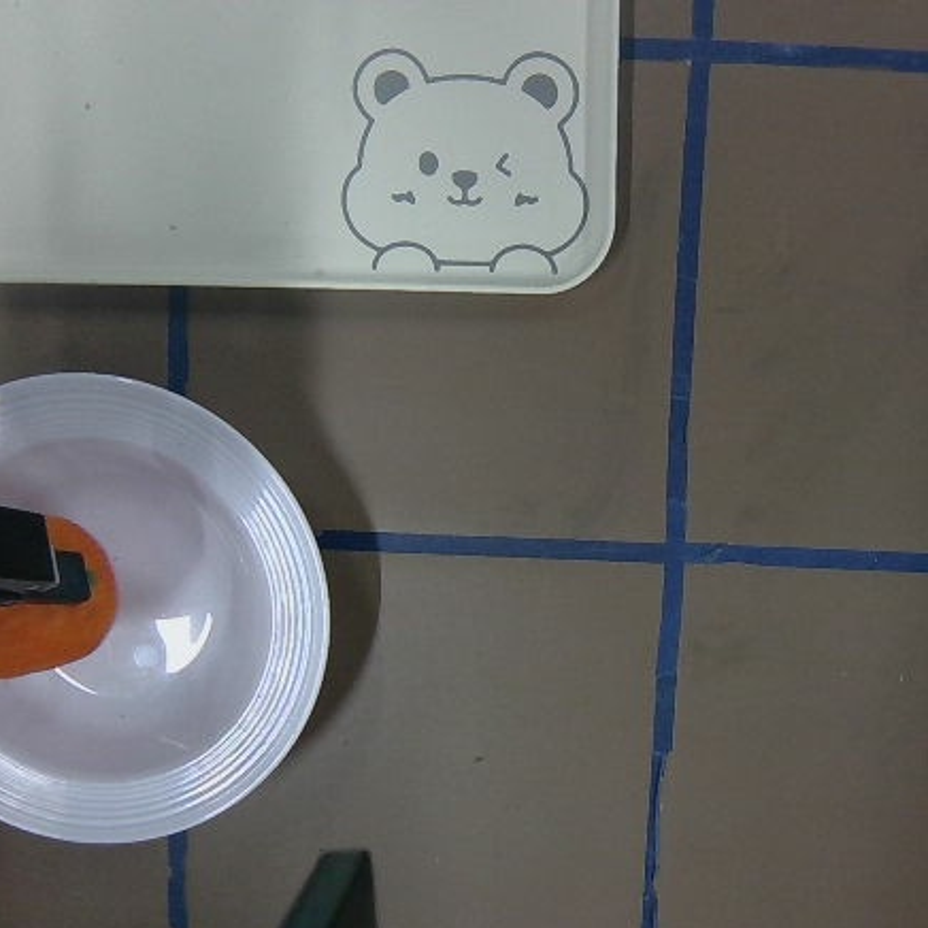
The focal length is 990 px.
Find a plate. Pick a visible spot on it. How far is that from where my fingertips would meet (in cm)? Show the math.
Where the fingertips would meet: pixel (668, 867), depth ≈ 16.0 cm
Plate: pixel (130, 743), depth ≈ 48.6 cm
Ahead = object depth - fingertip depth = 48.6 - 16.0 = 32.6 cm
Right of the fingertips ≈ -24.0 cm
Down from the fingertips ≈ 5.7 cm
Straight-line distance = sqrt(ahead^2 + right^2 + down^2) = sqrt(32.6^2 + (-24.0)^2 + 5.7^2) = 40.9 cm
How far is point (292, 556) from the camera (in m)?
0.460
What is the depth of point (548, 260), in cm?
47.2
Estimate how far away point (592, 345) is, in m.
0.479
